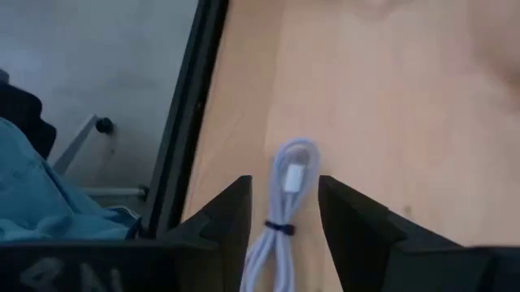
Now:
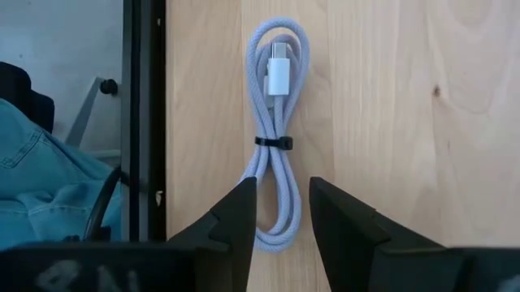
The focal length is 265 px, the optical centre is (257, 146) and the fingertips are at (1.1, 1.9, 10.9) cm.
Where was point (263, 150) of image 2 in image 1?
[270, 232]
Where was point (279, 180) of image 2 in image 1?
[279, 261]
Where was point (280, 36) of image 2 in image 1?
[298, 150]
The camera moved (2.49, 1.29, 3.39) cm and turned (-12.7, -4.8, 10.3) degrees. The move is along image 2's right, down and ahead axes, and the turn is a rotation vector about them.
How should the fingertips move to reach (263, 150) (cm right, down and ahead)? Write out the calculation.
In image 1: (270, 232)
Lens distortion: small
Without the rotation = (270, 232) rotated by (12.7, 4.8, -10.3) degrees = (301, 166)
Disparity in x = 301 - 263 = 38 px
Pixels from centre = 301 - 257 = 44 px
Depth = (focal length * move right - pixels from centre * move ahead) / disparity = (265 * 2.49 - 44 * 3.39) / 38 = (659.85 - 149.16) / 38 = 510.69 / 38 = 13.4 cm
Right of the camera = (x - centre x) * depth / focal length = (263 - 257) * 13.4 / 265 = 0.3 cm
Down from the camera = (y - centre y) * depth / focal length = (150 - 146) * 13.4 / 265 = 0.2 cm
Offset = (right, down, depth) - fingertips = (0.3, 0.2, 13.4) - (1.1, 1.9, 10.9) = (-0.8, -1.7, 2.5) cm
If I closed now, would that point be between the fingertips? no
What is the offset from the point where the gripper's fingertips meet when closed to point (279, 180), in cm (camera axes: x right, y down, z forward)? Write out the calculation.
In image 1: (279, 261)
Lens distortion: small
Without the rotation = (279, 261) rotated by (12.7, 4.8, -10.3) degrees = (314, 190)
Disparity in x = 314 - 279 = 35 px
Pixels from centre = 314 - 257 = 57 px
Depth = (focal length * move right - pixels from centre * move ahead) / disparity = (265 * 2.49 - 57 * 3.39) / 35 = (659.85 - 193.23) / 35 = 466.62 / 35 = 13.3 cm
Right of the camera = (x - centre x) * depth / focal length = (279 - 257) * 13.3 / 265 = 1.1 cm
Down from the camera = (y - centre y) * depth / focal length = (180 - 146) * 13.3 / 265 = 1.7 cm
Offset = (right, down, depth) - fingertips = (1.1, 1.7, 13.3) - (1.1, 1.9, 10.9) = (0.0, -0.2, 2.4) cm
If I closed now, would that point be between the fingertips? no
